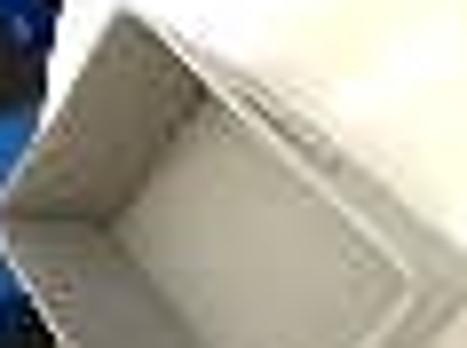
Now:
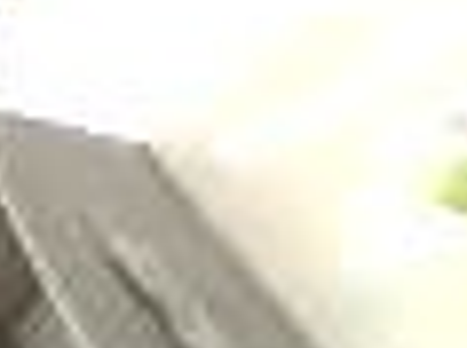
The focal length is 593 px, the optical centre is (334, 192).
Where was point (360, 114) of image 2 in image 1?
[398, 17]
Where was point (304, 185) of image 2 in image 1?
[361, 69]
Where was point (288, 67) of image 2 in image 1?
out of view
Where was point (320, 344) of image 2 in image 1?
[379, 175]
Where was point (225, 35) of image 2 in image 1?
out of view
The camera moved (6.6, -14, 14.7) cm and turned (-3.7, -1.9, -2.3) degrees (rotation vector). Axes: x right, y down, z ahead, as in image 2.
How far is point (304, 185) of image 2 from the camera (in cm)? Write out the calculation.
Same point in image 1: (361, 69)
Lens distortion: small
Corrected for the turn = (361, 69) rotated by (3.7, 1.9, 2.3) degrees = (387, 30)
Parallax in y = 30 - 185 = -155 px
Pixels from centre = 30 - 192 = -162 px
Depth = (focal length * move down - pixels from centre * move ahead) / parallax = (593 * (-14) - (-162) * 14.7) / (-155) = (-8302 - (-2381.4)) / (-155) = -5920.6 / (-155) = 38.2 cm
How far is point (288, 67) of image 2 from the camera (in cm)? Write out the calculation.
Same point in image 1: out of view, so can't triangulate
Depth: about 38.5 cm
